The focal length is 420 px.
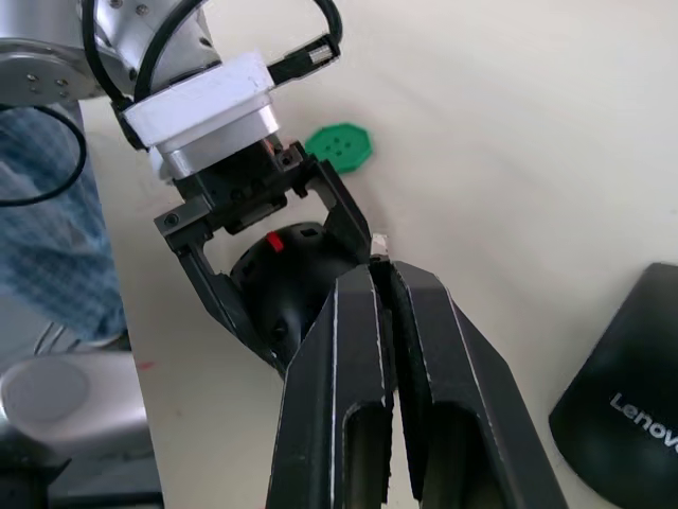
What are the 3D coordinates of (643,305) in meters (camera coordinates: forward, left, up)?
(0.178, -0.132, -0.024)

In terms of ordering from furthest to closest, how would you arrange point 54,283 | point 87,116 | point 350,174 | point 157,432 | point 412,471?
point 54,283 → point 87,116 → point 350,174 → point 157,432 → point 412,471

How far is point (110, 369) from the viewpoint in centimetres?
38.9

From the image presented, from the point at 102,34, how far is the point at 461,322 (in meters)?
0.201

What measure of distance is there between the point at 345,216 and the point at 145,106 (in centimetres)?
10.1

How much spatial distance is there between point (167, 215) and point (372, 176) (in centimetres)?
13.3

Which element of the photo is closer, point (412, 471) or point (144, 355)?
point (412, 471)

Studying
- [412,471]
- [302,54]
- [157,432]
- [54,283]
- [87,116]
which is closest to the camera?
[412,471]

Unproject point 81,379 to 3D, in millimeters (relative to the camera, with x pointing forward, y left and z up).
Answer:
(364, 228, -114)

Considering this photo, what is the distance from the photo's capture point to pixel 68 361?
36.7cm

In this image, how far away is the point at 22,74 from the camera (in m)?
0.195

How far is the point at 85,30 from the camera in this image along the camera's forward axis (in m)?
0.172

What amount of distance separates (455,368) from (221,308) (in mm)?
139

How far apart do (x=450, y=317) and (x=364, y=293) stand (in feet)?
0.052

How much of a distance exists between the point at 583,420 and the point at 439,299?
13.4 cm

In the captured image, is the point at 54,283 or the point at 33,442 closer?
the point at 33,442

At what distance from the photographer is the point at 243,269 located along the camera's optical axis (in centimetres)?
20.9

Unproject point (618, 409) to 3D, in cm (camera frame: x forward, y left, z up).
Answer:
(15.9, -10.9, -6.2)

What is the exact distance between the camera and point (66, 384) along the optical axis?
0.352 meters

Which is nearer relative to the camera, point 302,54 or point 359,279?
point 359,279

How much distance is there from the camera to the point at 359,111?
12.07 inches

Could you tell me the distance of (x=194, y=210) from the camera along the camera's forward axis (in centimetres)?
18.2

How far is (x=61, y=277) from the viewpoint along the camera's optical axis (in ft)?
2.698
